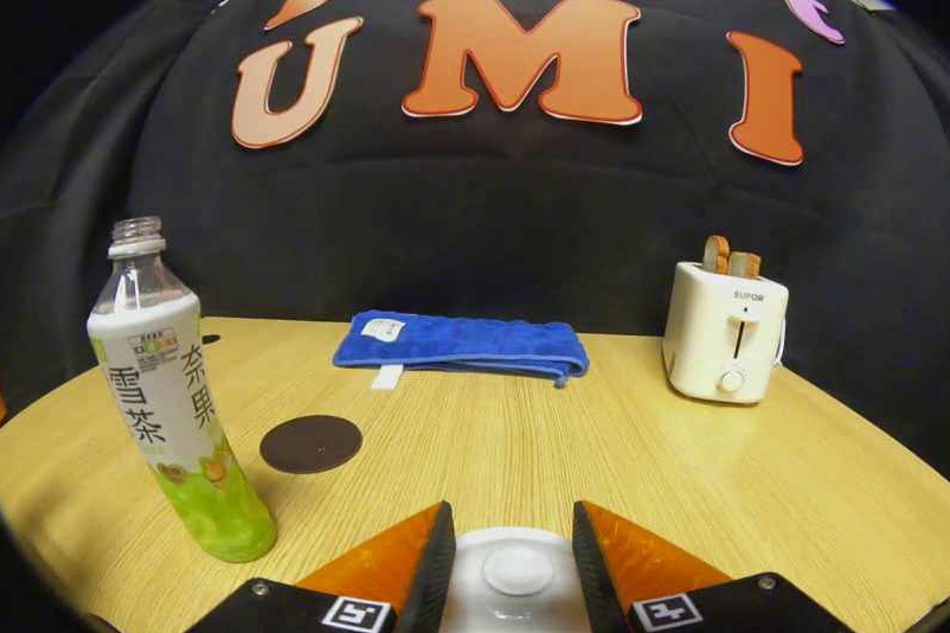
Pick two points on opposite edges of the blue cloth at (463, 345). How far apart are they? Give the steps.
Physical size ≈ 34.3 cm
Edges: (348, 334), (587, 357)
Size in the image = √((587 - 348)² + (357 - 334)²) = 240 px
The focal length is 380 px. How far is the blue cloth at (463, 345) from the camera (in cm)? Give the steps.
Depth = focal length · physical size / size in the image = 380 · 34.3 / 240 = 54.3 cm
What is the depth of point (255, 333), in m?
0.58
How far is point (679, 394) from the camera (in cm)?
42.9
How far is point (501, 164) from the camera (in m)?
0.52
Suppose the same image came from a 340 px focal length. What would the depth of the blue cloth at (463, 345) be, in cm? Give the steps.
Depth = focal length · physical size / size in the image = 340 · 34.3 / 240 = 48.6 cm
